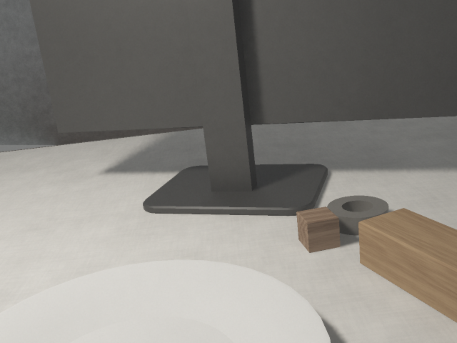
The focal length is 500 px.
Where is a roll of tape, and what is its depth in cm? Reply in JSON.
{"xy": [356, 206], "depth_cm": 54.6}
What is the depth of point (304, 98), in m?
0.606
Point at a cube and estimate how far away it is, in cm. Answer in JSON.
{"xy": [318, 229], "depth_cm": 47.6}
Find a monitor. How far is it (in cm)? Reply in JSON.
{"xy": [244, 81], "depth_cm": 61.1}
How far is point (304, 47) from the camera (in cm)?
58.7
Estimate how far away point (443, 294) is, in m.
0.360
